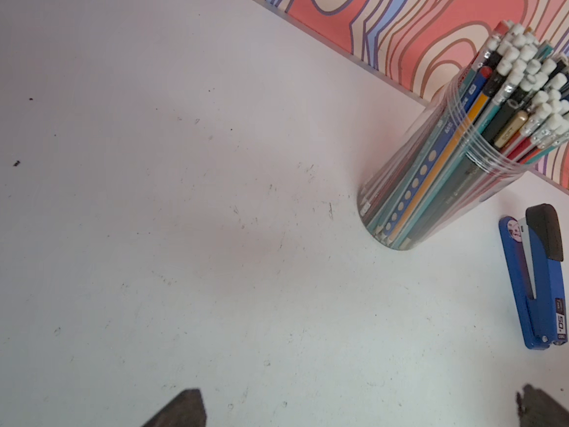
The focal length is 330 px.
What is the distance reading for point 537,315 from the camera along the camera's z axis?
30.0cm

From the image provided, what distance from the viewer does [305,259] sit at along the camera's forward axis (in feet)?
0.925

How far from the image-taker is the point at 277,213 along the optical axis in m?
0.294

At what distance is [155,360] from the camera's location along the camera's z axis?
229 mm

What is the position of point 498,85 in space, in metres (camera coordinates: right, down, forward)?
(0.122, -0.069, 0.169)

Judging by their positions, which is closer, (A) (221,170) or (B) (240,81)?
(A) (221,170)

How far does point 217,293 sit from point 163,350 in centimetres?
4.6

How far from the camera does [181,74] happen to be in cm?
32.9

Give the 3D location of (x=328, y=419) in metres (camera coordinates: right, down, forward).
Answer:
(0.033, 0.141, 0.234)

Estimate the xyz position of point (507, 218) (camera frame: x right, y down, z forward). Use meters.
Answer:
(0.281, 0.005, 0.365)

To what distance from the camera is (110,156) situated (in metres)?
0.279

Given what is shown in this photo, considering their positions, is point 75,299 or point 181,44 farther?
point 181,44

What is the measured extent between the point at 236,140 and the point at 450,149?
187 millimetres

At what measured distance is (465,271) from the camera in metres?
0.323

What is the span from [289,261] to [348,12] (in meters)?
0.307

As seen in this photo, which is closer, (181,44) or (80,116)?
(80,116)

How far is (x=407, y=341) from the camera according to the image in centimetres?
27.3

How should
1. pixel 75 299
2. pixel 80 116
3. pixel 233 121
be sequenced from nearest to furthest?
pixel 75 299, pixel 80 116, pixel 233 121

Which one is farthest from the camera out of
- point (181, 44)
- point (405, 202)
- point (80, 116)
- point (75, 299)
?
point (181, 44)

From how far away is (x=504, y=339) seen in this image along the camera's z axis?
30.0 cm

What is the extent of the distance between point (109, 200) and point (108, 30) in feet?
0.504

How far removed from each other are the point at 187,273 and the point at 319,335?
0.350ft

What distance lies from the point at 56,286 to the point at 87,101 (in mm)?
135
